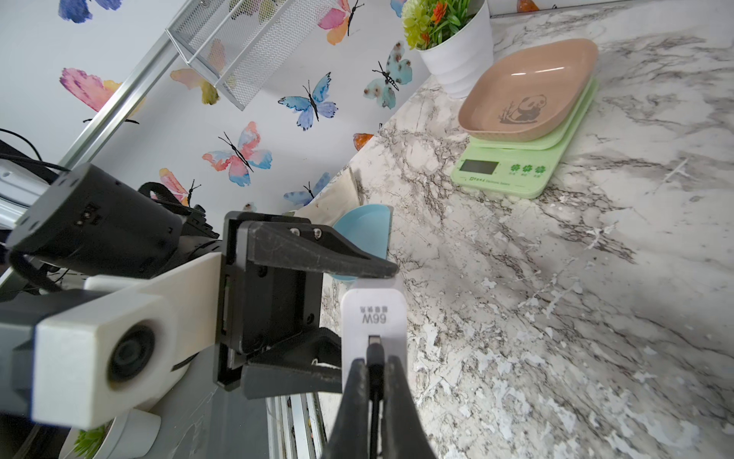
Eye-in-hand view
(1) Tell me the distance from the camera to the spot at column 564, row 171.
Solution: 314 mm.
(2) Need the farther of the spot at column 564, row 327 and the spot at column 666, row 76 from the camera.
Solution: The spot at column 666, row 76.
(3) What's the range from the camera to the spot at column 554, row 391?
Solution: 222 mm.
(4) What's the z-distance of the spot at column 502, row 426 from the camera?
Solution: 230 mm.
